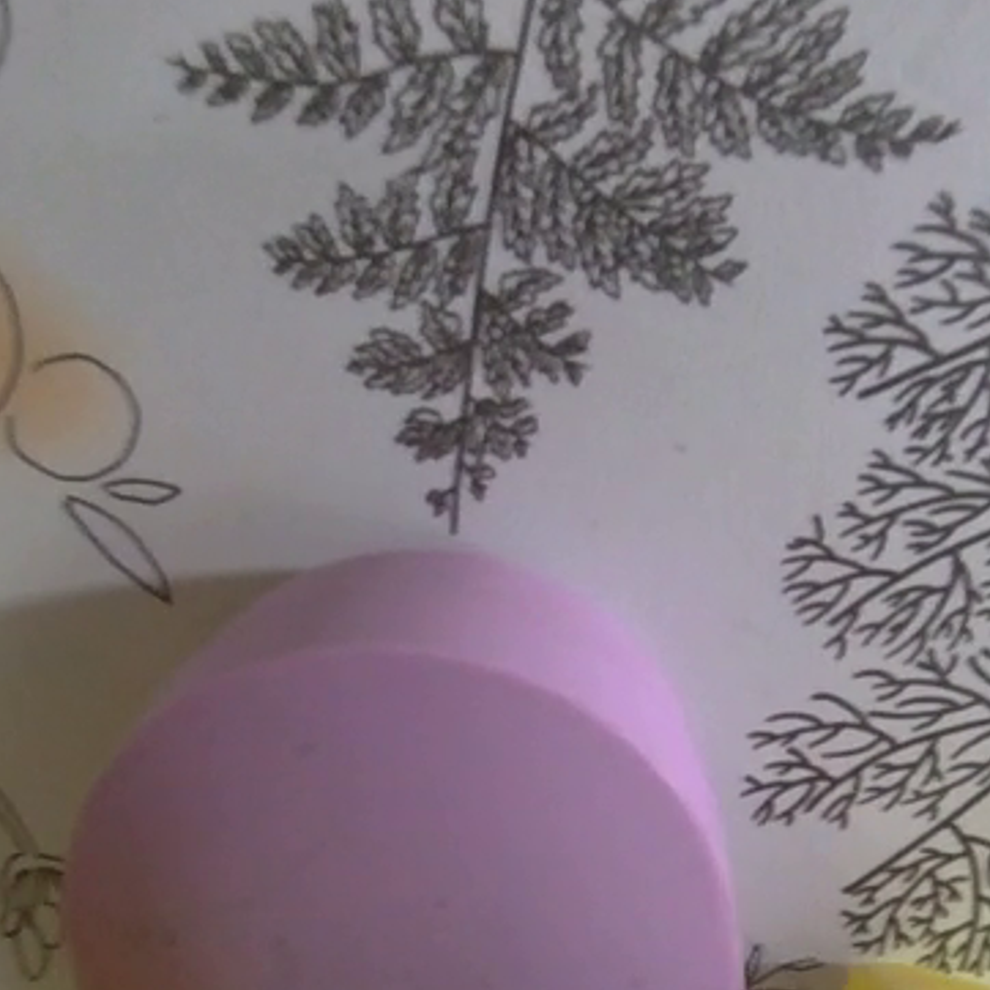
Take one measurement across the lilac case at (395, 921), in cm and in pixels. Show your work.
True size ≈ 3.7 cm
Endpoints: (69, 921), (734, 921)
Apparent size = 734 - 69 = 665 px
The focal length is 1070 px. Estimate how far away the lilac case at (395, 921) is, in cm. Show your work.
Distance from the camera = focal length × true size / apparent size = 1070 × 3.7 / 665 = 6.0 cm
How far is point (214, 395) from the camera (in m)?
0.074
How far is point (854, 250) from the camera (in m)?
0.069
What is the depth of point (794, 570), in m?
0.077
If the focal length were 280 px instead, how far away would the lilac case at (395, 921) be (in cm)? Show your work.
Distance from the camera = focal length × true size / apparent size = 280 × 3.7 / 665 = 1.6 cm
